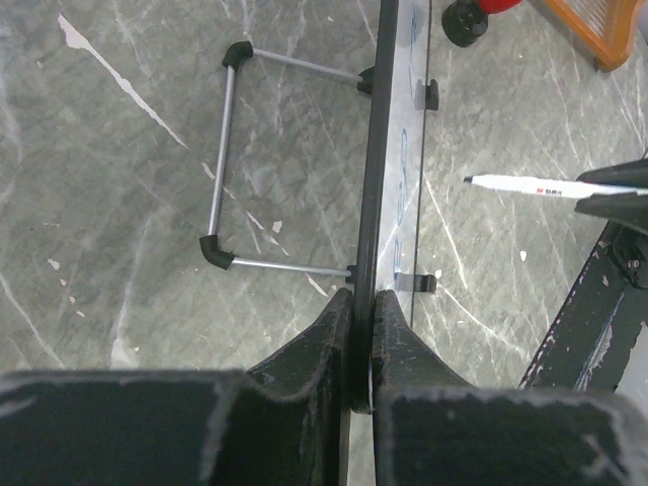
Q: How much farther forward along the tool axis is the marker than the fingertips?
A: 10 centimetres
Q: If the jaws kept going straight ahead, would they pass within 5.1 centimetres of the marker? Write 1 for yes and 0 for no.
A: 0
